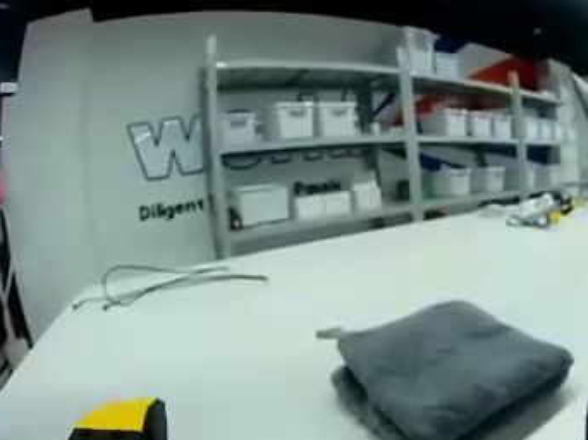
- Camera distance of point (171, 88)? Roughly is fine.
- 2.7 m
- Camera distance of the white table located at (265, 418)? Roughly is fine.
- 0.3 m
- Camera distance of point (83, 109)? Roughly is fine.
- 2.4 m
- Camera distance of point (447, 133)? Roughly is fine.
- 3.0 m
